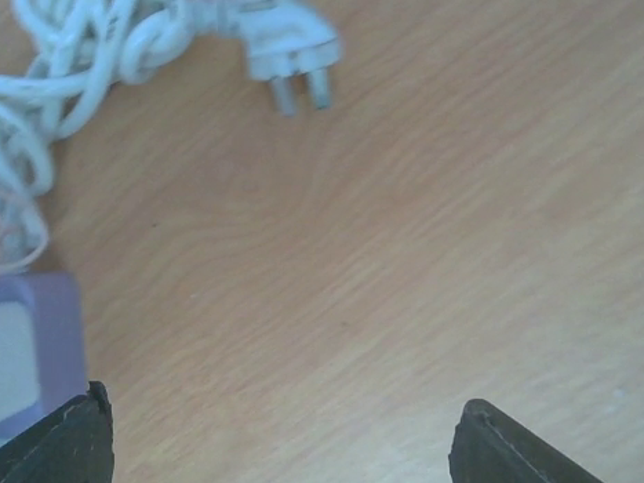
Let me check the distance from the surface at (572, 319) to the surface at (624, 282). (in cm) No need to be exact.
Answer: Around 2 cm.
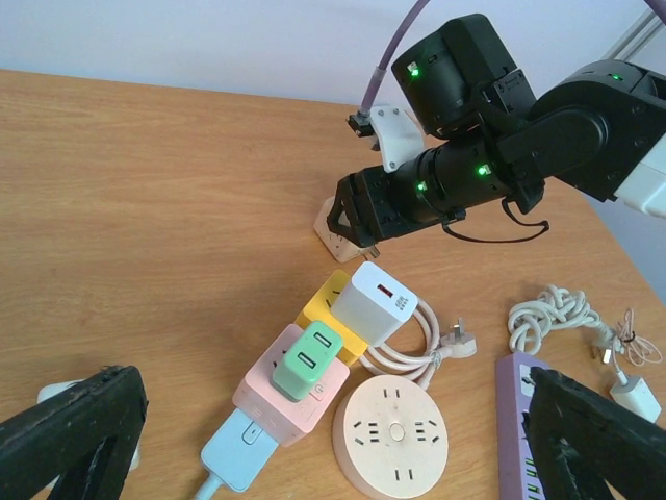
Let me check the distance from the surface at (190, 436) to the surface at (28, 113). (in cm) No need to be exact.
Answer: Around 39 cm.
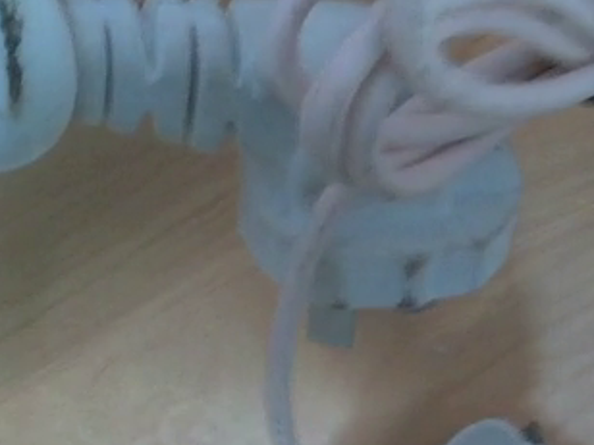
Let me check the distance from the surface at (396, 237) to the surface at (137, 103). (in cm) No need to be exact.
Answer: Around 3 cm.
